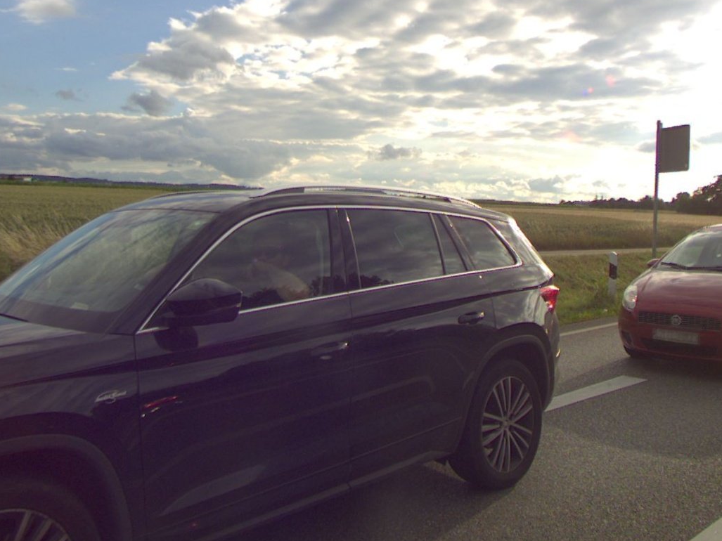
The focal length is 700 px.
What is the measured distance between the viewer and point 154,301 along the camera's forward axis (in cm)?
419

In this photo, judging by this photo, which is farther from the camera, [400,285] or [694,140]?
[694,140]

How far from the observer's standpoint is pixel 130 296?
13.3ft

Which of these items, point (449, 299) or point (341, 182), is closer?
point (341, 182)

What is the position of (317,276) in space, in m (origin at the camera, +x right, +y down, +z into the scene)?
(-0.21, 0.03, 3.31)

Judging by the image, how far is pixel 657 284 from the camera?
7.49 meters

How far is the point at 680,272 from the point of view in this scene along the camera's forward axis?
7.56m

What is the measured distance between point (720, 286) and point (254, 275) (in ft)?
17.7

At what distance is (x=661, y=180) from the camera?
54.5 feet

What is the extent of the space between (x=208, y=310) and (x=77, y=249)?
0.77 metres

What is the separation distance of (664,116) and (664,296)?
35.1 ft

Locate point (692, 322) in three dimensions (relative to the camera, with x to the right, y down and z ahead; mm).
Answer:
(3257, 489, 7272)

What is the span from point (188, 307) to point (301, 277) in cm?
97

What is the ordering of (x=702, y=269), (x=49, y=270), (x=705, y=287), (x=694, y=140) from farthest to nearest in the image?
(x=694, y=140), (x=702, y=269), (x=705, y=287), (x=49, y=270)

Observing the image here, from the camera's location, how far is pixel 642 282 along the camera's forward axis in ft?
25.2

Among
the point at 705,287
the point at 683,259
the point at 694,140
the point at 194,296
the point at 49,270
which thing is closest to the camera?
the point at 49,270

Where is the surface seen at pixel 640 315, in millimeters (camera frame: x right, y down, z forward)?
(2776, 429, 7314)

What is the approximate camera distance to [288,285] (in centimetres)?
313

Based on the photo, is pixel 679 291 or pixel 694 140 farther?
pixel 694 140

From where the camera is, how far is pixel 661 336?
23.1 ft

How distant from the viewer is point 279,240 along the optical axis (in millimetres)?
3403

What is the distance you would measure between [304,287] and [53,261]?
4.64ft

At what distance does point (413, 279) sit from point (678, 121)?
15.0 metres
